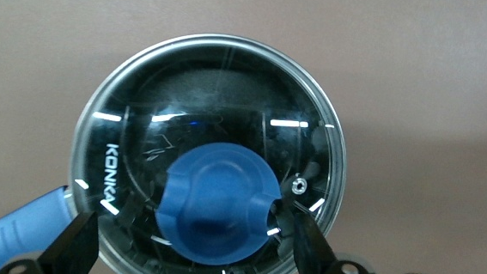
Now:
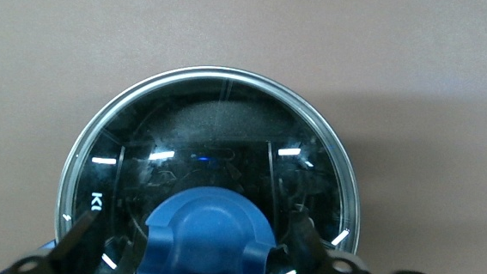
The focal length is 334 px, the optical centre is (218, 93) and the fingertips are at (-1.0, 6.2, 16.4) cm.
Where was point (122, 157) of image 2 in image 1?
[127, 116]
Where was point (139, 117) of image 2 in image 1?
[142, 79]
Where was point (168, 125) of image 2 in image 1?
[169, 89]
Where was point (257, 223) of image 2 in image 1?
[265, 177]
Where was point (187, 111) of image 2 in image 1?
[189, 76]
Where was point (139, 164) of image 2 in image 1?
[141, 124]
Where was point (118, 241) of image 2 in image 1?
[122, 191]
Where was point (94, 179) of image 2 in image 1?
[111, 132]
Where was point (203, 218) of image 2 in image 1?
[216, 170]
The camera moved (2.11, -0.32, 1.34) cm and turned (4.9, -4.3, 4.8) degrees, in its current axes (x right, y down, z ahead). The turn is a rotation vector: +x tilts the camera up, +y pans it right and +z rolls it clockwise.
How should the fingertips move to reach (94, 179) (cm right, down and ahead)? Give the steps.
In image 1: (111, 132)
Lens distortion: small
Without the rotation = (111, 132) rotated by (-4.9, 4.3, -4.8) degrees = (141, 168)
Parallax in x = 141 - 94 = 47 px
Pixels from centre = 141 - 218 = -77 px
Depth = (focal length * move right - pixels from centre * move ahead) / parallax = (334 * 2.11 - (-77) * 1.34) / 47 = (704.74 - (-103.18)) / 47 = 807.92 / 47 = 17.2 cm
Right of the camera = (x - centre x) * depth / focal length = (94 - 218) * 17.2 / 334 = -6.4 cm
Down from the camera = (y - centre y) * depth / focal length = (179 - 93) * 17.2 / 334 = 4.4 cm
From the fingertips = (right, down, depth) - fingertips = (-6.4, 4.4, 17.2) - (-1.0, 6.2, 16.4) = (-5.4, -1.8, 0.8) cm
Would the fingertips close on that exact spot? no
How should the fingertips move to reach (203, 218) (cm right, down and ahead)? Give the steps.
In image 1: (216, 170)
Lens distortion: small
Without the rotation = (216, 170) rotated by (-4.9, 4.3, -4.8) degrees = (249, 200)
Parallax in x = 249 - 203 = 46 px
Pixels from centre = 249 - 218 = 31 px
Depth = (focal length * move right - pixels from centre * move ahead) / parallax = (334 * 2.11 - 31 * 1.34) / 46 = (704.74 - 41.54) / 46 = 663.2 / 46 = 14.4 cm
Right of the camera = (x - centre x) * depth / focal length = (203 - 218) * 14.4 / 334 = -0.6 cm
Down from the camera = (y - centre y) * depth / focal length = (218 - 93) * 14.4 / 334 = 5.4 cm
From the fingertips = (right, down, depth) - fingertips = (-0.6, 5.4, 14.4) - (-1.0, 6.2, 16.4) = (0.4, -0.8, -2.0) cm
Would the fingertips close on that exact spot? yes
